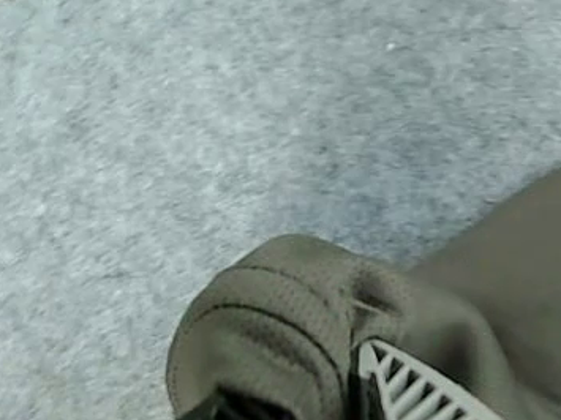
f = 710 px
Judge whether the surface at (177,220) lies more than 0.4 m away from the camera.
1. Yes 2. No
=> 2
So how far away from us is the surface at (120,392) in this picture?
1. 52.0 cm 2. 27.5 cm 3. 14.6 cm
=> 2
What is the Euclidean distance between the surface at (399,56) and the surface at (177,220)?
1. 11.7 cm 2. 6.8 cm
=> 1
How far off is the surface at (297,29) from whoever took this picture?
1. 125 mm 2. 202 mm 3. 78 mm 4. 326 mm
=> 4
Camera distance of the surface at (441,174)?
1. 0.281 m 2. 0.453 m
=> 1
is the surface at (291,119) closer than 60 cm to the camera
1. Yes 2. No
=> 1
